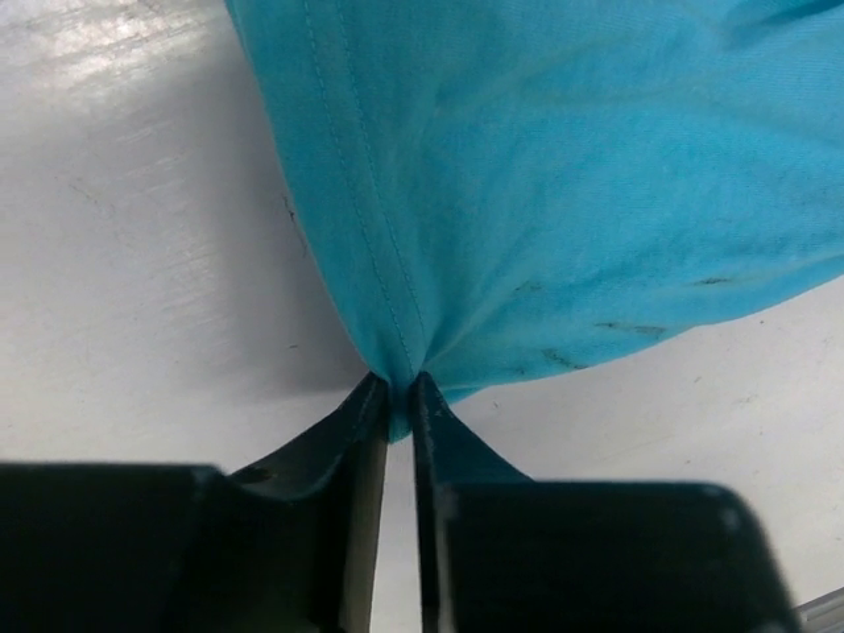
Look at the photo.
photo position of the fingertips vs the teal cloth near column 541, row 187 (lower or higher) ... Lower.
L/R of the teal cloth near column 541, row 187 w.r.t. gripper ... Right.
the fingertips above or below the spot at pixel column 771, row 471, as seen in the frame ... Above.
